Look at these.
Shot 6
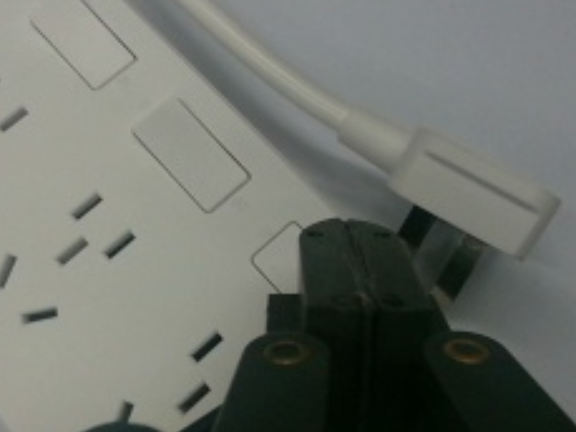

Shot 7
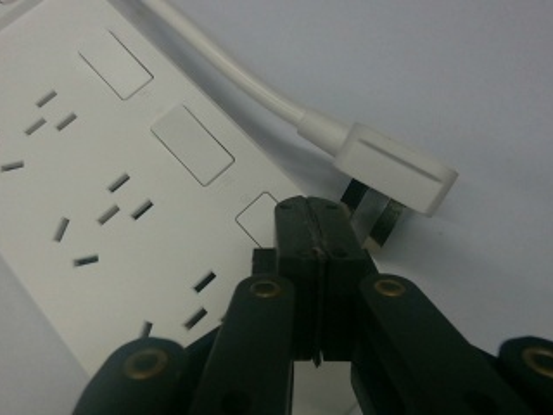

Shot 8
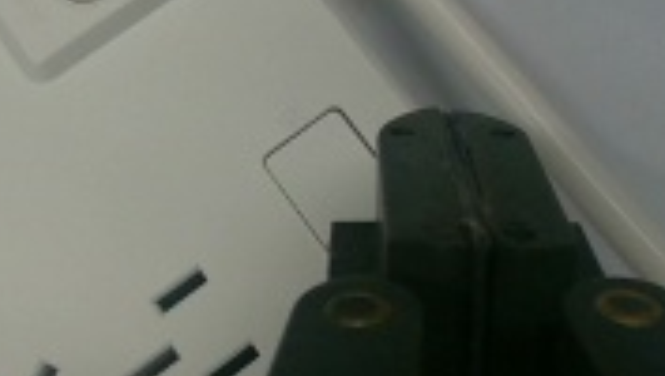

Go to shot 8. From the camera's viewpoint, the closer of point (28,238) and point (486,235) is point (486,235).
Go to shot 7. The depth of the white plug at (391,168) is 11.3 cm.
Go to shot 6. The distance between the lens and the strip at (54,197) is 13.1 cm.
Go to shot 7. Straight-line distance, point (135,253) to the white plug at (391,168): 8.3 cm.
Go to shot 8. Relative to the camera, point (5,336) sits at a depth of 11.6 cm.
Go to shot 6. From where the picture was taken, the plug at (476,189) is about 11.7 cm away.
